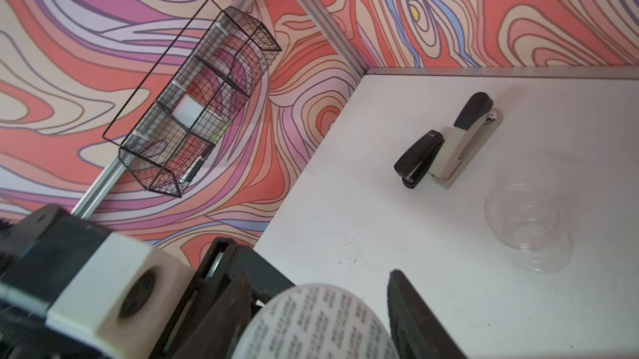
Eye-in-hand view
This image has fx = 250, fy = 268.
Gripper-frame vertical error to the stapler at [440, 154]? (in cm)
down by 11.6 centimetres
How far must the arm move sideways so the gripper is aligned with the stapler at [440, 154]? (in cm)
right by 19.4 centimetres
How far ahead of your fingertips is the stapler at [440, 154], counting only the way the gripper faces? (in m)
0.305 metres
